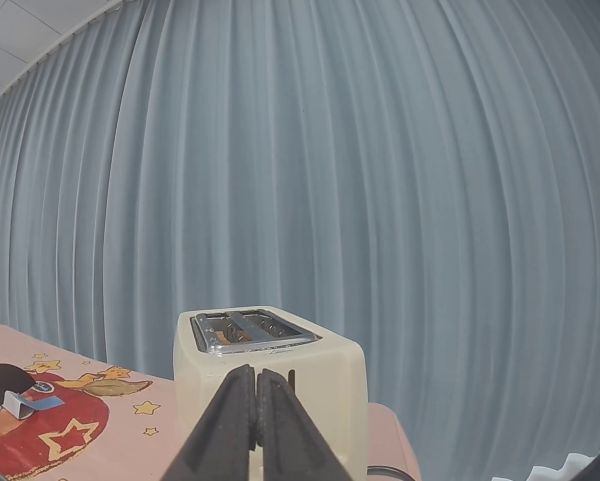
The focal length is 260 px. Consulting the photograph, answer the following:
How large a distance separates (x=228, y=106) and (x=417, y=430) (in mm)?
1406

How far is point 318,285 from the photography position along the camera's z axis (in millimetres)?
901

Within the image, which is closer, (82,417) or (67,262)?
(82,417)

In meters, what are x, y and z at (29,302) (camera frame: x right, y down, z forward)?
(-1.707, 0.416, 1.140)

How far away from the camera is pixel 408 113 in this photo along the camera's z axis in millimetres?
873

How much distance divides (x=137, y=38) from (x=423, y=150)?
1.638 meters

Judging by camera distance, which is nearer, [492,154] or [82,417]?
[82,417]

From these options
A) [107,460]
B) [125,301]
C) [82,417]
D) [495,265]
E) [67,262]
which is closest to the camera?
[107,460]

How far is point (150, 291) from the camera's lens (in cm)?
98.7

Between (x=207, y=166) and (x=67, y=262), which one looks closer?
(x=207, y=166)

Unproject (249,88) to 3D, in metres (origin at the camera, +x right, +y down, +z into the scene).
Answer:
(-0.198, -0.639, 1.001)

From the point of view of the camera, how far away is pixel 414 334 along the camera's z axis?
32.57 inches

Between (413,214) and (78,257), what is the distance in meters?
1.511

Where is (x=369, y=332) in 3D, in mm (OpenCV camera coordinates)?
(241, 308, 873)

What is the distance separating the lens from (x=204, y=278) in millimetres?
949

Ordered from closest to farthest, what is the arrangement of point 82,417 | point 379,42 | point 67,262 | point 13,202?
point 82,417 → point 379,42 → point 67,262 → point 13,202

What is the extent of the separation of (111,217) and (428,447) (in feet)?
5.255

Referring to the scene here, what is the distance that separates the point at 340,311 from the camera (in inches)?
33.30

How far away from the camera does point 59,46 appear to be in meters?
1.364

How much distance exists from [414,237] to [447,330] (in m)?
0.326

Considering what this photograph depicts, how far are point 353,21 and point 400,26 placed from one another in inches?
7.86

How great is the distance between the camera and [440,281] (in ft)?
2.704

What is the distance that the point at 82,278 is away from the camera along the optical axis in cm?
104.0
